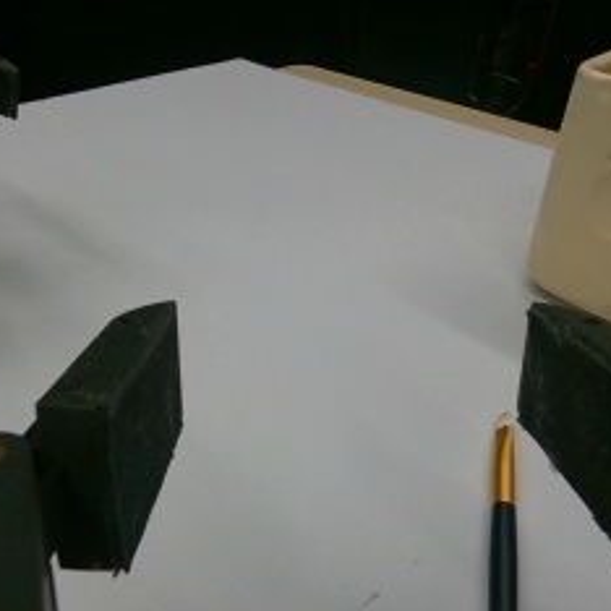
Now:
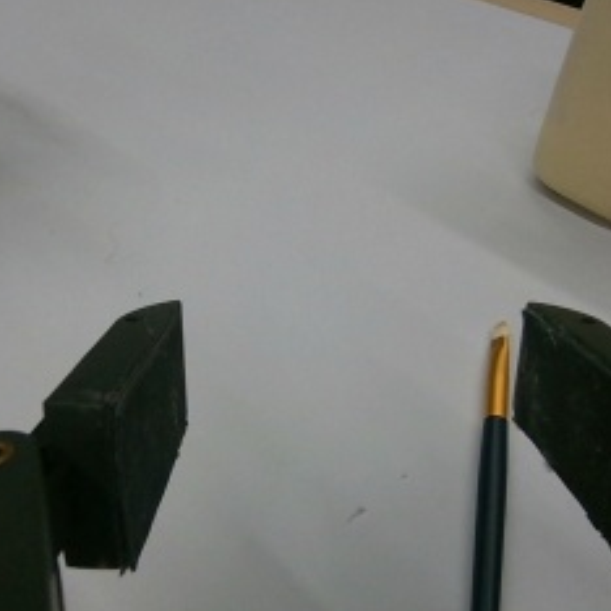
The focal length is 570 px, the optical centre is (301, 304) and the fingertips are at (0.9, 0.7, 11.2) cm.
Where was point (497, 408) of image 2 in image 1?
[504, 494]
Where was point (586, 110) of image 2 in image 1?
[569, 220]
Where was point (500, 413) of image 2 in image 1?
[507, 500]
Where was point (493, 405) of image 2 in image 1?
[501, 491]
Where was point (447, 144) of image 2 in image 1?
[447, 251]
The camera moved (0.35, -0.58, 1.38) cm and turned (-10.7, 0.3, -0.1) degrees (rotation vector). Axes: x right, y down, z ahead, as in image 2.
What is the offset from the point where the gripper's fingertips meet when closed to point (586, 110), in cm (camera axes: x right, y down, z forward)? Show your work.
In image 1: (569, 220)
Lens distortion: small
With the camera's turn undone = (569, 220) rotated by (10.7, -0.3, 0.1) degrees = (578, 108)
Parallax in x = 578 - 586 = -8 px, too small to triangulate
Estimated depth: about 23.0 cm
Right of the camera = (x - centre x) * depth / focal length = (586 - 301) * 23.0 / 570 = 11.5 cm
Down from the camera = (y - centre y) * depth / focal length = (110 - 304) * 23.0 / 570 = -7.8 cm
From the fingertips = (right, down, depth) - fingertips = (11.5, -7.8, 23.0) - (0.9, 0.7, 11.2) = (10.6, -8.5, 11.8) cm
Is that point where the fingertips would close? no
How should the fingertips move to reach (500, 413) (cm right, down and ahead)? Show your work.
In image 1: (507, 500)
Lens distortion: small
With the camera's turn undone = (507, 500) rotated by (10.7, -0.3, 0.1) degrees = (494, 387)
Parallax in y = 387 - 413 = -26 px
Pixels from centre = 387 - 304 = 83 px
Depth = (focal length * move down - pixels from centre * move ahead) / parallax = (570 * (-0.58) - 83 * 1.38) / (-26) = (-330.6 - 114.54) / (-26) = -445.14 / (-26) = 17.1 cm
Right of the camera = (x - centre x) * depth / focal length = (500 - 301) * 17.1 / 570 = 6.0 cm
Down from the camera = (y - centre y) * depth / focal length = (413 - 304) * 17.1 / 570 = 3.3 cm
From the fingertips = (right, down, depth) - fingertips = (6.0, 3.3, 17.1) - (0.9, 0.7, 11.2) = (5.1, 2.6, 5.9) cm
Is that point where the fingertips would close? no
